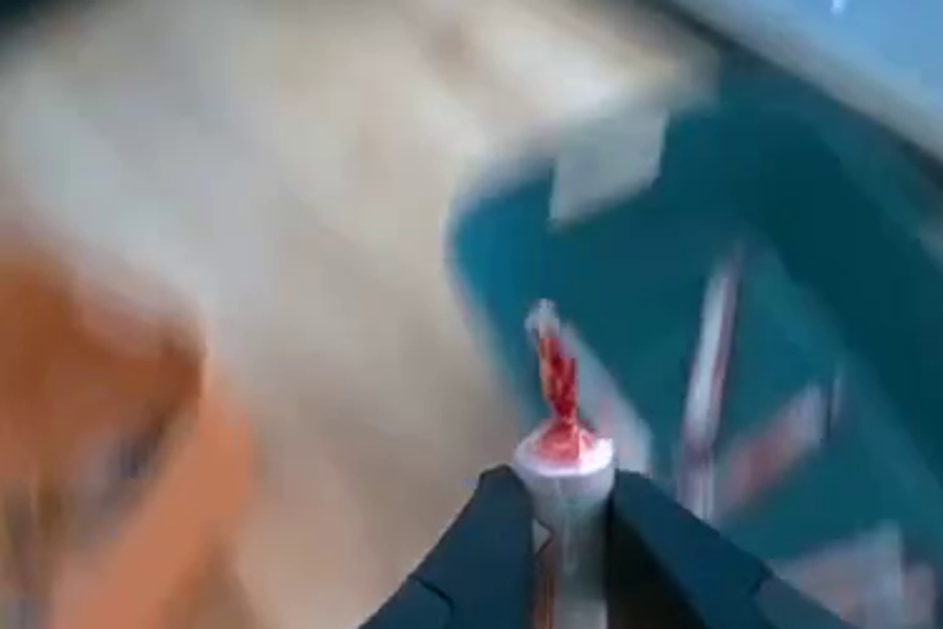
Of the teal bin @ [818, 394] and the pink candy stick @ [553, 459], the one closer to the gripper's fingertips is the pink candy stick.
